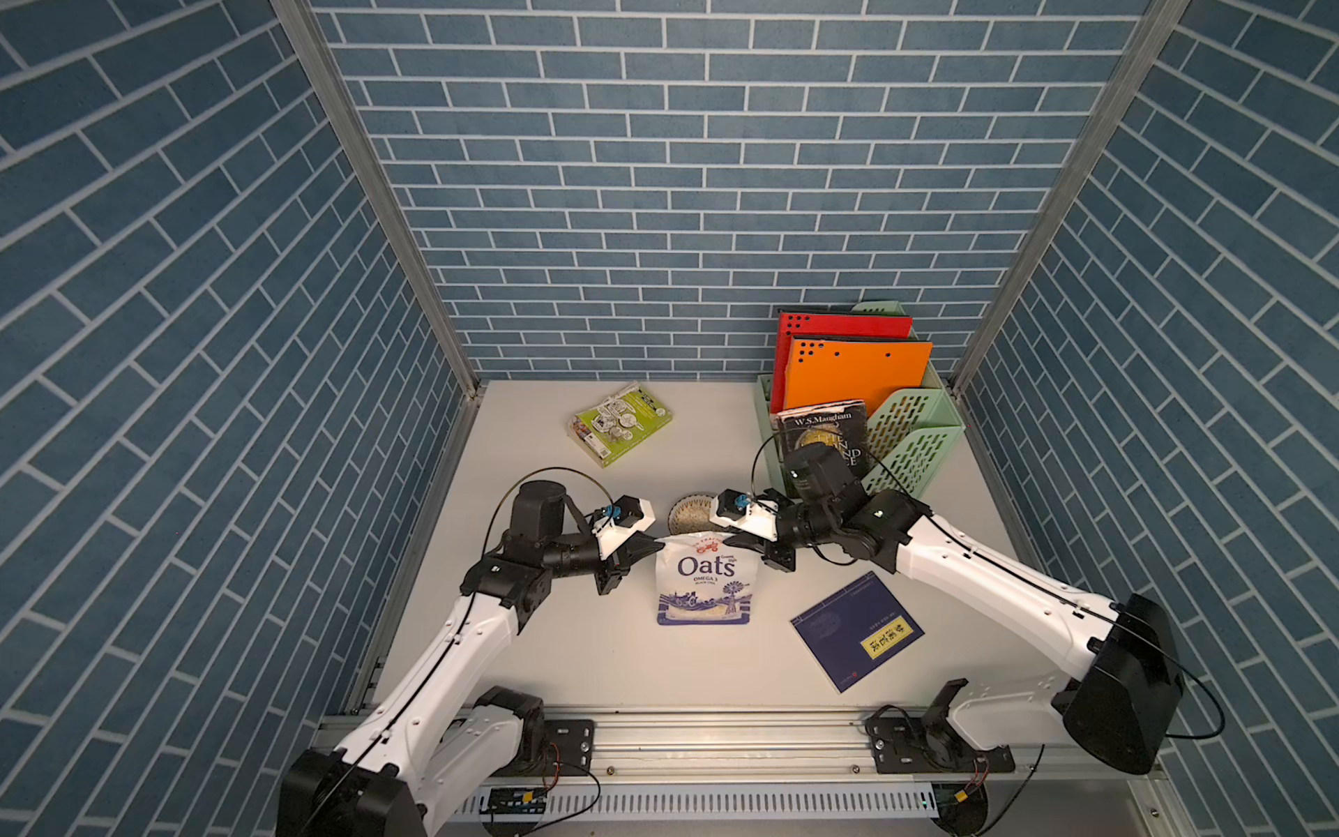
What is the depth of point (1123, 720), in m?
0.41
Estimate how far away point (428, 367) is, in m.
1.09
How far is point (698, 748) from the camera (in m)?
0.77
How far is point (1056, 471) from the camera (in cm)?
94.5
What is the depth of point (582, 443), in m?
1.09
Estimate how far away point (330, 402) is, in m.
0.79
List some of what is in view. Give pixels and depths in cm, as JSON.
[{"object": "orange folder", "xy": [818, 371], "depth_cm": 90.4}, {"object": "green comic paperback book", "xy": [607, 428], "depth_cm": 110.7}, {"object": "aluminium base rail", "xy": [639, 750], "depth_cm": 76.4}, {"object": "red folder", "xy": [791, 326], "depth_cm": 93.5}]
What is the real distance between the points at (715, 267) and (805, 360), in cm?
29.0
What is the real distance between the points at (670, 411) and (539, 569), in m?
0.60
